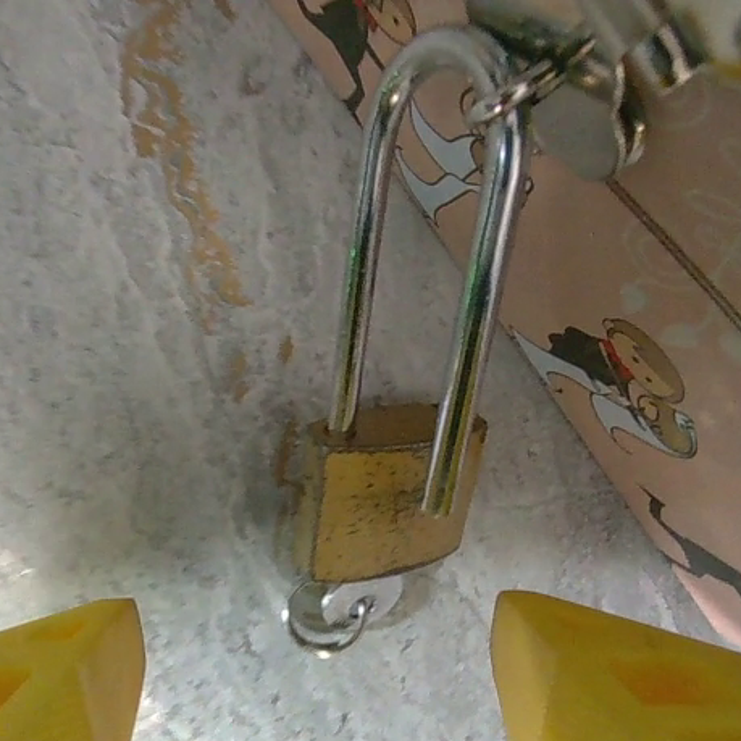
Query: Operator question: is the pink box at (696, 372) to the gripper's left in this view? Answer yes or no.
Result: no
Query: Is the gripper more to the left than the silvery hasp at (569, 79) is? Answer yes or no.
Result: yes
